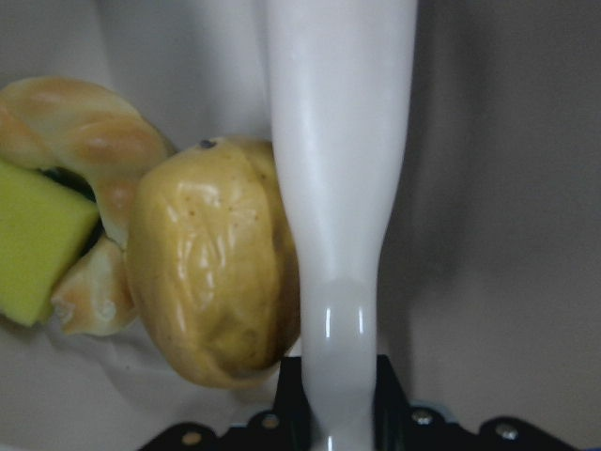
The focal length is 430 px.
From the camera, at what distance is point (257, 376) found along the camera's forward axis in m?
0.139

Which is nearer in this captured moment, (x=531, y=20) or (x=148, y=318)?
(x=148, y=318)

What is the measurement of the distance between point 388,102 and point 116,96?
10.8 centimetres

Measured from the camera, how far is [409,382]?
0.664 ft

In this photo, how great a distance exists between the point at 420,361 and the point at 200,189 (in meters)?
0.135

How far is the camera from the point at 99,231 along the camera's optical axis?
6.07 inches

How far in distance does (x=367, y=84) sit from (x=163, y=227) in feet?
0.225

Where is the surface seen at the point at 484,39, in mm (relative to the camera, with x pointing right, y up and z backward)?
(71, 73, -172)

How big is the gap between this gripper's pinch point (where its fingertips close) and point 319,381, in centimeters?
3.7

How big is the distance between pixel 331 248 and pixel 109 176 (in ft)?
0.262

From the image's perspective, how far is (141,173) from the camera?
5.92 inches

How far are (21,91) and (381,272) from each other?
0.504ft

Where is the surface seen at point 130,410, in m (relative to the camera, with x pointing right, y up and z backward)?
(-0.085, -0.091, -0.210)

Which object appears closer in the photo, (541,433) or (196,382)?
(541,433)

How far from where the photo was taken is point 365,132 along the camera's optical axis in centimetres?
12.2

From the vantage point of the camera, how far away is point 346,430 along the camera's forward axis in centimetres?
12.7

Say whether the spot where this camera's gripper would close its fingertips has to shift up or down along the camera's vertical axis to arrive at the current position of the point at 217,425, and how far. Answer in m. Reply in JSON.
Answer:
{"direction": "down", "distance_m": 0.037}

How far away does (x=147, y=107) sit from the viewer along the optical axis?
17.9 cm

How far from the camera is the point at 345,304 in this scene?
0.413 feet

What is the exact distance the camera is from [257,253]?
0.414 ft

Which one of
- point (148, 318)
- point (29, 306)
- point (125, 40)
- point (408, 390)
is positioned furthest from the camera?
point (408, 390)

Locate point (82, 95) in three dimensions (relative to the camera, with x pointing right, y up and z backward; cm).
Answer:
(-7.9, 4.5, -15.3)

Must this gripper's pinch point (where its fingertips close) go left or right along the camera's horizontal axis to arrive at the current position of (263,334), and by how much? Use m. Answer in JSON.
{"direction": "left", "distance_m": 0.024}

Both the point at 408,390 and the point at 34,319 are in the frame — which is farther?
the point at 408,390

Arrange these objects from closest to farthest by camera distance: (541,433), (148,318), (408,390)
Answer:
(541,433), (148,318), (408,390)

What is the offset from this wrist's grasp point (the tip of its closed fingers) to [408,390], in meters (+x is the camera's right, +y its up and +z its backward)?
(0.037, -0.018, -0.043)

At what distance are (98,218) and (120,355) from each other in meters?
0.084
